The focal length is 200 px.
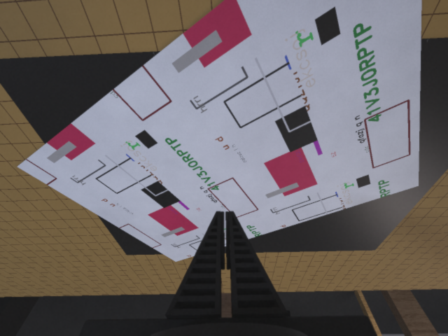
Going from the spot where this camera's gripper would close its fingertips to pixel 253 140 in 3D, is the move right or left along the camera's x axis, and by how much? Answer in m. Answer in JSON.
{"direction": "right", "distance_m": 0.023}

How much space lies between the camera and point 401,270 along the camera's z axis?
1.006ft

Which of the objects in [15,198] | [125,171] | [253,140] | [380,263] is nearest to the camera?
[253,140]

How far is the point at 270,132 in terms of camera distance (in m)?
0.151

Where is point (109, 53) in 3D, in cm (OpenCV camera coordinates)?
(-6.8, -6.8, 11.8)

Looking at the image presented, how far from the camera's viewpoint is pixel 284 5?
0.339 ft

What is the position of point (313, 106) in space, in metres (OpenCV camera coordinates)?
(0.062, -0.043, 0.138)

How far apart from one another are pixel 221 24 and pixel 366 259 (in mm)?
341

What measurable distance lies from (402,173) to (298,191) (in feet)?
0.296

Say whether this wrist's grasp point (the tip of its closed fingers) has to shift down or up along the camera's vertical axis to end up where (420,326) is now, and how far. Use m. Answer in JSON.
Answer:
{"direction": "down", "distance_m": 1.110}

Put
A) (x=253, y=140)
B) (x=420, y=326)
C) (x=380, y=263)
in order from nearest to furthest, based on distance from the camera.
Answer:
(x=253, y=140)
(x=380, y=263)
(x=420, y=326)

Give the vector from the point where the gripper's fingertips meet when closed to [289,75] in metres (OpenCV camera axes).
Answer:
(0.040, -0.085, 0.015)

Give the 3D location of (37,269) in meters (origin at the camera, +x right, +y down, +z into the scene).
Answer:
(-0.286, 0.155, 0.306)

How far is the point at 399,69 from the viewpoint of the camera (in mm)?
123

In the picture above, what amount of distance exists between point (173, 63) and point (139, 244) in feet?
0.739

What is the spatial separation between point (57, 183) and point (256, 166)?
0.185 m

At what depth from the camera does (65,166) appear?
0.570 ft

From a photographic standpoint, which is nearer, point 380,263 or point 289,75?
point 289,75

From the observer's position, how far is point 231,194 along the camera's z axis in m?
0.196

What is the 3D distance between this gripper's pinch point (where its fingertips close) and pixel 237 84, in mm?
83

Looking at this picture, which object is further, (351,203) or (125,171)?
(351,203)

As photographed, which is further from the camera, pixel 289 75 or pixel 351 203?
pixel 351 203

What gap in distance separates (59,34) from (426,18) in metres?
0.201

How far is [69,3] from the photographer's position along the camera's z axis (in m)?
0.103

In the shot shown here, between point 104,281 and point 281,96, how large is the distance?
0.393 metres

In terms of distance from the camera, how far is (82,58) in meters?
0.120

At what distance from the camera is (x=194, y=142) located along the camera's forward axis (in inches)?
6.19
